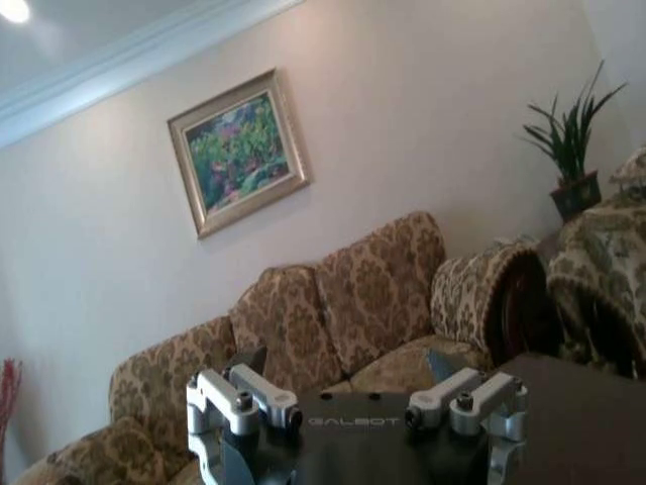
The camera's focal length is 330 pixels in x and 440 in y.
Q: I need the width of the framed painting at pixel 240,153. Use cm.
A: I'd estimate 79.6 cm.
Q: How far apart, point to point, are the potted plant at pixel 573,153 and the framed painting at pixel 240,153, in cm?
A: They're about 211.1 cm apart.
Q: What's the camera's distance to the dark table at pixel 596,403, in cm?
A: Estimated at 57.1 cm.
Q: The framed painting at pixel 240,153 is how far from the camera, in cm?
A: 222.0 cm.
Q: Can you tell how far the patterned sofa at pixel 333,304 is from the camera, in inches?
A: Maybe 72.7 in.
